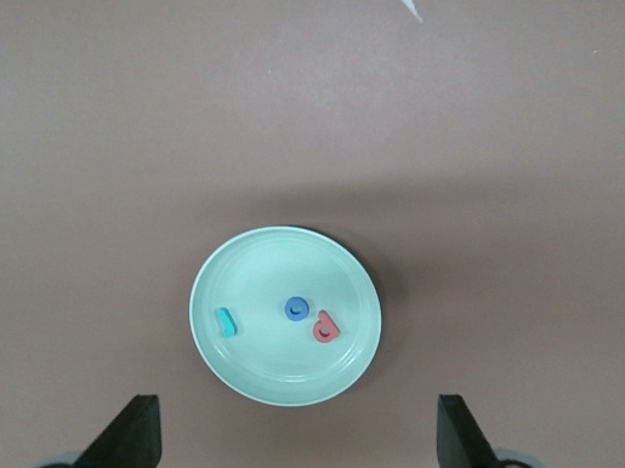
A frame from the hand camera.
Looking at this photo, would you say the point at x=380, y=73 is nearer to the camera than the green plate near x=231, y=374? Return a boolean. true
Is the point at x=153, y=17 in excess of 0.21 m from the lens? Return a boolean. true
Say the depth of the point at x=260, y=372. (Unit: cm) Approximately 52.1 cm.
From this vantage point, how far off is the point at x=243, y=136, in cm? About 47.1 cm.
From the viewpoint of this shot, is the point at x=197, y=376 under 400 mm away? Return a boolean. false
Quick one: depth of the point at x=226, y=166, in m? About 0.480 m from the camera.
